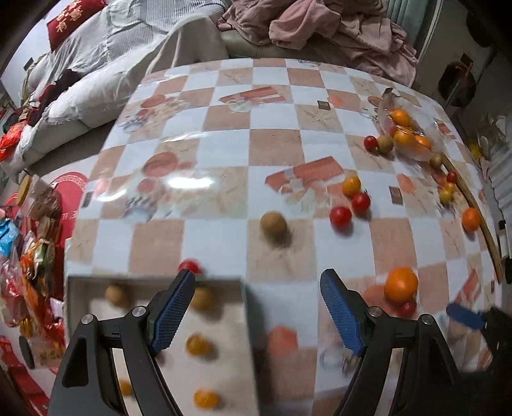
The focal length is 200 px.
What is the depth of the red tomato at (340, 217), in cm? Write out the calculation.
Actual size ≈ 2.1 cm
Opposite edges: (340, 206), (340, 228)
Size in pixels = 228 - 206 = 22 px
Distance = focal length · actual size / size in pixels = 200 · 2.1 / 22 = 19.1 cm
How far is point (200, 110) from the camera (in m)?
0.262
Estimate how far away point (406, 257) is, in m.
0.176
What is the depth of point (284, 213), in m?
0.198
